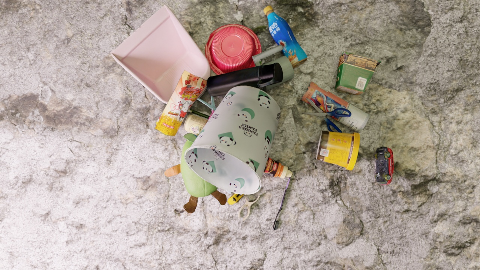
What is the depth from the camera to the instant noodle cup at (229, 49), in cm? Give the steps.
Opposite edges: (205, 49), (261, 50)
Actual span across the view ≈ 18.7 cm
Span in pixels = √((261 - 205)² + (50 - 49)²) = 56 px
Focal length ≈ 340 px
Distance = focal length × actual span / span in pixels = 340 × 18.7 / 56 = 113.5 cm
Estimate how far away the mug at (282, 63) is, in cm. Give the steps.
Opposite edges: (266, 50), (282, 83)
Actual span across the view ≈ 11.8 cm
Span in pixels = √((282 - 266)² + (83 - 50)²) = 37 px
Distance = focal length × actual span / span in pixels = 340 × 11.8 / 37 = 108.4 cm
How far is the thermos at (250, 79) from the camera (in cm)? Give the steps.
Opposite edges: (206, 88), (283, 72)
Actual span across the view ≈ 24.1 cm
Span in pixels = √((283 - 206)² + (88 - 72)²) = 79 px
Distance = focal length × actual span / span in pixels = 340 × 24.1 / 79 = 103.7 cm
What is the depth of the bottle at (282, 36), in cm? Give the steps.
Opposite edges: (266, 6), (300, 64)
Actual span across the view ≈ 22.1 cm
Span in pixels = √((300 - 266)² + (64 - 6)²) = 67 px
Distance = focal length × actual span / span in pixels = 340 × 22.1 / 67 = 112.1 cm
